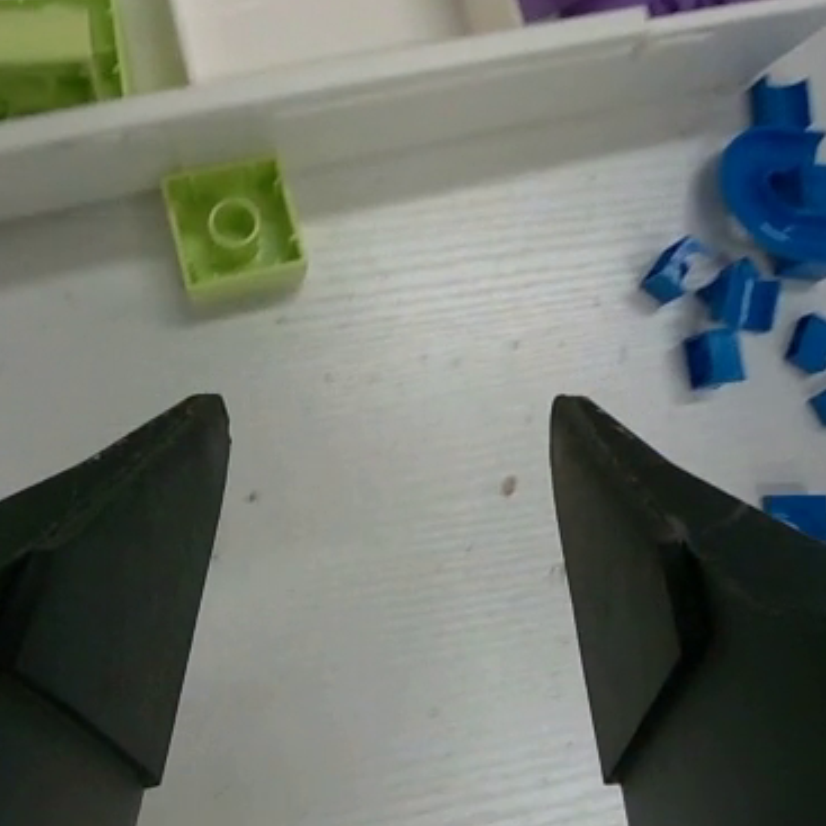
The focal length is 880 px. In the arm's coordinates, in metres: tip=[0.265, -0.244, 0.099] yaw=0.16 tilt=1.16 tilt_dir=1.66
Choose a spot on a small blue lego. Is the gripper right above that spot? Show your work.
Small blue lego: at (818, 334)
Going straight down, the gripper lands at: (358, 468)
Offset right in the image ~ 0.139 m
Offset up in the image ~ 0.041 m
Image right, in the arm's axes = (cos(yaw), sin(yaw)) = (cos(0.16), sin(0.16)) = (0.987, 0.159)
Image up, in the arm's axes = (-sin(yaw), cos(yaw)) = (-0.159, 0.987)
Move = offset right * image right + offset up * image up = 0.139 * (0.987, 0.159) + 0.041 * (-0.159, 0.987) = (0.131, 0.063) m
Target = tip + move = (0.265, -0.244) + (0.131, 0.063) = (0.396, -0.181) m
Distance to move = sqrt(0.131**2 + 0.063**2) = 0.145 m
Lined up (within 0.02 m)? 0.145 >= 0.02, so no
